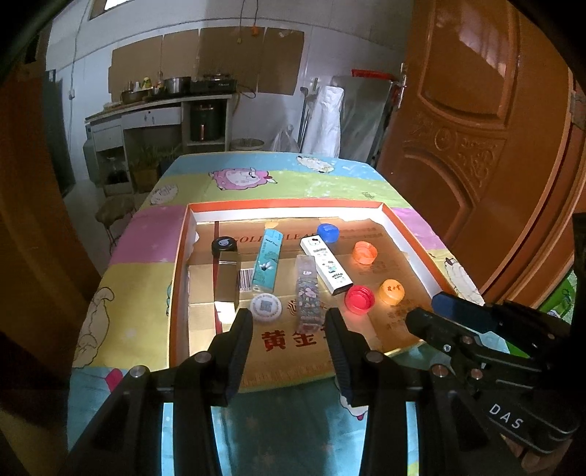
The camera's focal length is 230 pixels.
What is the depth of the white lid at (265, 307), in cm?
21.5
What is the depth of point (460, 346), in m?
0.087
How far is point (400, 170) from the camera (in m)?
0.869
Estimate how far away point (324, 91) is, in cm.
107.8
